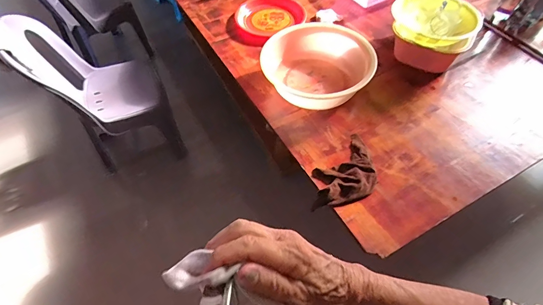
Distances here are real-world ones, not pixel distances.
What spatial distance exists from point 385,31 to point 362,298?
1.099 metres

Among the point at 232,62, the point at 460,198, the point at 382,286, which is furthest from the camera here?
the point at 232,62

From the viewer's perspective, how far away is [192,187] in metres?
1.767

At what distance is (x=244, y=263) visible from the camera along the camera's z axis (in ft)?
0.873

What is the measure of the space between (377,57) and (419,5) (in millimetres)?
222

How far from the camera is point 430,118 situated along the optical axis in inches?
38.09

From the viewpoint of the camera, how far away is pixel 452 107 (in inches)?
39.64

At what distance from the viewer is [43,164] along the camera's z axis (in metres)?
1.471

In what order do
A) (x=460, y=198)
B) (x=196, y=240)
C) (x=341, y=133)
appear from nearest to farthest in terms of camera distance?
1. (x=460, y=198)
2. (x=341, y=133)
3. (x=196, y=240)

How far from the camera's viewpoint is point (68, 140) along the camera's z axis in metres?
1.548

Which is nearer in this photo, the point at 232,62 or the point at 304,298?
the point at 304,298

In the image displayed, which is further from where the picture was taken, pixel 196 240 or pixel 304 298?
pixel 196 240

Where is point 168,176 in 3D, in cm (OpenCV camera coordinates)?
(-51.6, 12.2, 175.5)

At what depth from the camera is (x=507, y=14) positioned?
3.776 ft

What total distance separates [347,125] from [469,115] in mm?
374

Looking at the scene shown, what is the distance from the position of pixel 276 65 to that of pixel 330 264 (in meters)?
0.849

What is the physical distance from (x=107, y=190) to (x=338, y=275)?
1.511 m

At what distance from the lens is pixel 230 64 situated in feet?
3.791

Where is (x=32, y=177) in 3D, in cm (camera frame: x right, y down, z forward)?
(-99.1, 10.5, 145.3)

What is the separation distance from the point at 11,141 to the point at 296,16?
1.495 meters

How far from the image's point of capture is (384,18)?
48.26 inches

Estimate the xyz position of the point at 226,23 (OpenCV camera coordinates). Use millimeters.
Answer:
(-161, -464, 1265)

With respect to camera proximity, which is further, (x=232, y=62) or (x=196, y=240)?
(x=196, y=240)
